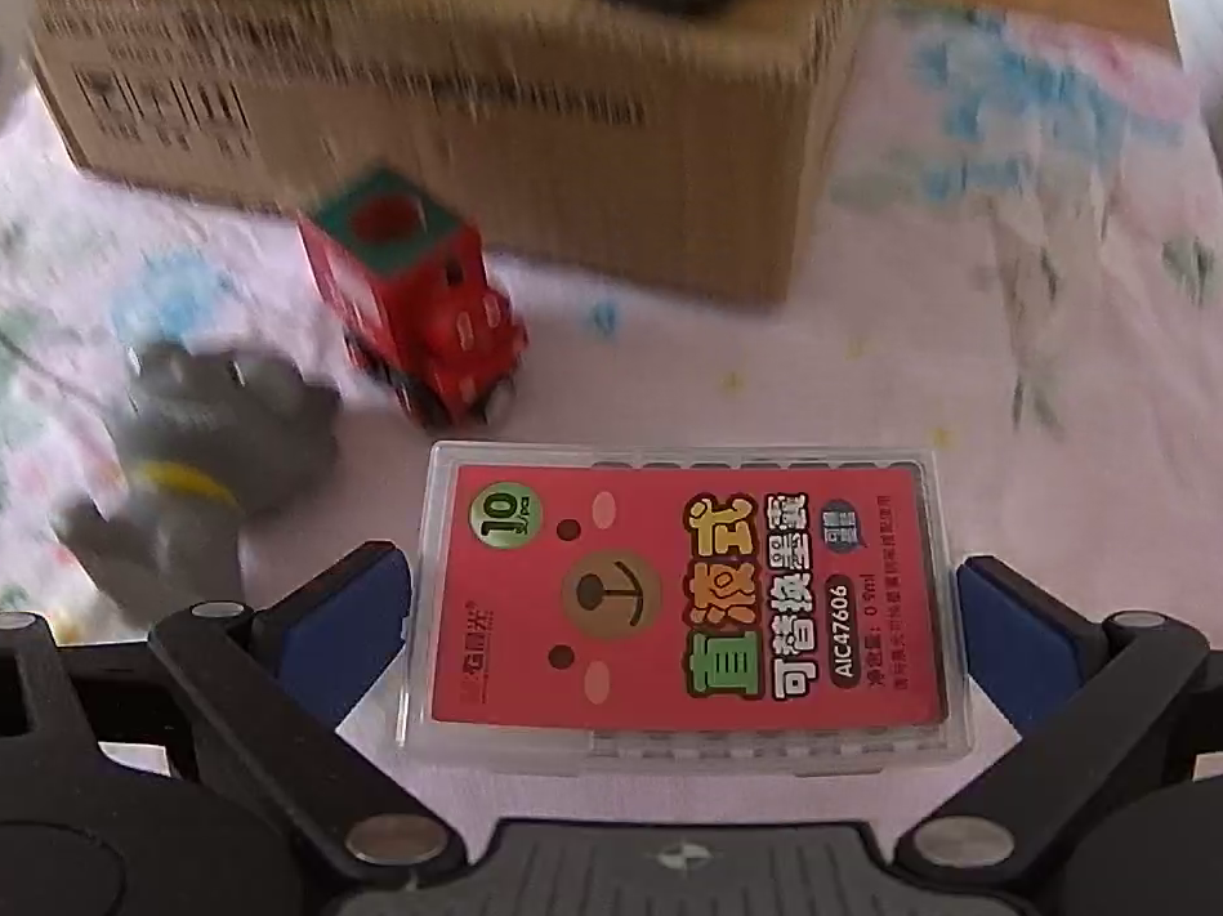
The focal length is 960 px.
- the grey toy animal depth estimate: 19 cm.
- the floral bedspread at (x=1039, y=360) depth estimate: 24 cm.
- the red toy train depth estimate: 20 cm.
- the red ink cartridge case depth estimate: 14 cm.
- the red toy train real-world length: 6 cm.
